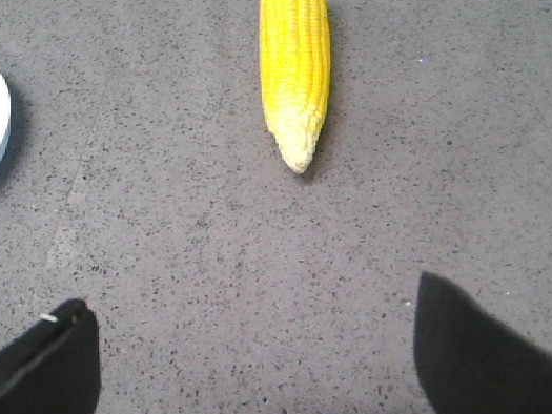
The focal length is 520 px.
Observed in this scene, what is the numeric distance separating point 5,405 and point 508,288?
264 mm

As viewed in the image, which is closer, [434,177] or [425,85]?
[434,177]

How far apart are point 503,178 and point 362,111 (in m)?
0.10

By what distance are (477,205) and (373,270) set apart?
0.258 ft

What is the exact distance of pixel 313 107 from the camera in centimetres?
30.9

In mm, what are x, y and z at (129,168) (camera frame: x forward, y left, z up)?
(325, 93, 24)

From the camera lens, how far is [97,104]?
1.170ft

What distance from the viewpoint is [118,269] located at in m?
0.29

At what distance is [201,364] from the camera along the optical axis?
258mm

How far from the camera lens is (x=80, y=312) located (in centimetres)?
10.3

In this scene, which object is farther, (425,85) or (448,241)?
(425,85)

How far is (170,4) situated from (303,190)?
0.22m

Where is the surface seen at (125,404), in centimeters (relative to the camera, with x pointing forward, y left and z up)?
(24.7, 7.1, -9.3)

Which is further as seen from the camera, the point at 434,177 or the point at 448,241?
the point at 434,177

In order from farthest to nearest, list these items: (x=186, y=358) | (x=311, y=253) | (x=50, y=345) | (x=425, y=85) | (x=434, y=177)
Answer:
(x=425, y=85), (x=434, y=177), (x=311, y=253), (x=186, y=358), (x=50, y=345)

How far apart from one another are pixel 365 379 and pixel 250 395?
0.182ft

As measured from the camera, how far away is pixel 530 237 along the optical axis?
30.2 cm

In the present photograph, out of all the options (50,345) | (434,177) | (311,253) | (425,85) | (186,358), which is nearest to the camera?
(50,345)

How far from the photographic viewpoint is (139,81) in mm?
370

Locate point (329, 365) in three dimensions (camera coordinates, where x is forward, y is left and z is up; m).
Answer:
(0.259, -0.026, -0.077)

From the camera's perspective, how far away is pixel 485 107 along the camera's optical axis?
0.36 metres

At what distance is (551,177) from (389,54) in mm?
142

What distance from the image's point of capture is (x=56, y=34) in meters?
0.40
